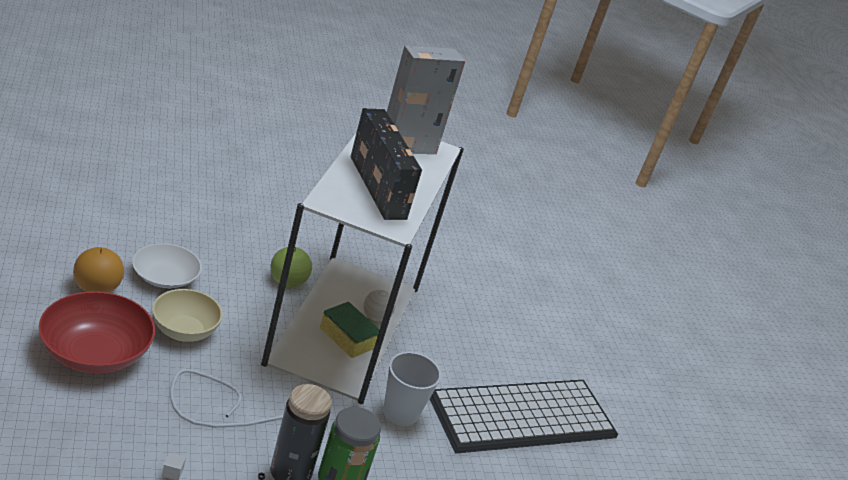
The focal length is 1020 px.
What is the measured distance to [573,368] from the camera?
1818 mm

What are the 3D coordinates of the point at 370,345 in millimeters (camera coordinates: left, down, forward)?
(89, 176, 1694)

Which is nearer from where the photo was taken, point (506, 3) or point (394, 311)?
point (394, 311)

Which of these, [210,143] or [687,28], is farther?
[687,28]

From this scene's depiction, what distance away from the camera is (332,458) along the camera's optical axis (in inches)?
55.35

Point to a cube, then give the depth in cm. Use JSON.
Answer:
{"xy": [173, 466], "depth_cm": 137.8}

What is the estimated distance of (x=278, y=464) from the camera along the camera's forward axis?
141.2 centimetres

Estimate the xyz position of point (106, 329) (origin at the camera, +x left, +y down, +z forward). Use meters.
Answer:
(0.496, 0.140, 1.584)

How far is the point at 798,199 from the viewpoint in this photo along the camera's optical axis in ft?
8.66

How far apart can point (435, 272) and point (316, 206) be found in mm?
534

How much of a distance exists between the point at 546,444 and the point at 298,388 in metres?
0.47

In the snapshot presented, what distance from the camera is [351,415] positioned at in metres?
1.41

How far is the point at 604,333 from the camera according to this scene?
1.93 meters

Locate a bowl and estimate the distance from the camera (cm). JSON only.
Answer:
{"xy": [167, 265], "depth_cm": 175.2}

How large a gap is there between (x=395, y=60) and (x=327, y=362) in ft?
4.08

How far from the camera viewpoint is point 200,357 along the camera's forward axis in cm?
159.6

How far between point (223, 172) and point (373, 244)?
345 mm

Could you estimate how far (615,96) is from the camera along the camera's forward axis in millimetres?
2882

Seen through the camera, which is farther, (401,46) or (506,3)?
(506,3)
